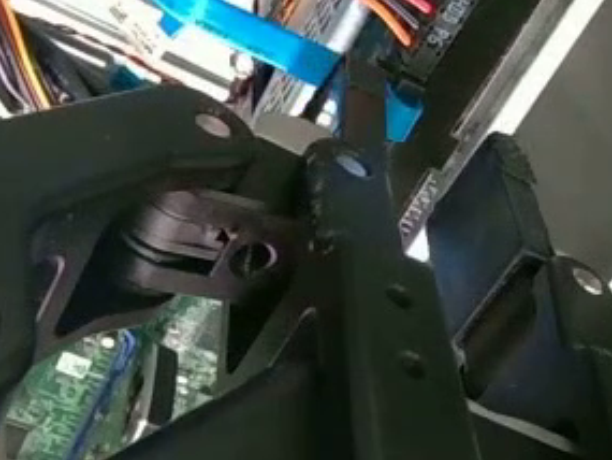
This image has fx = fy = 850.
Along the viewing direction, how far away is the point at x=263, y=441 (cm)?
8.0 cm

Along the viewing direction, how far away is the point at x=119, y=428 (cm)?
33.8 cm

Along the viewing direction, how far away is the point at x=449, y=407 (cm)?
8.1 cm

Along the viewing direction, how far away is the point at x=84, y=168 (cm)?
9.4 cm

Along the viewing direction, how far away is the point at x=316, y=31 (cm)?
19.7 cm

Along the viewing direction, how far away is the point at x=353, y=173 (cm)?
12.1 cm

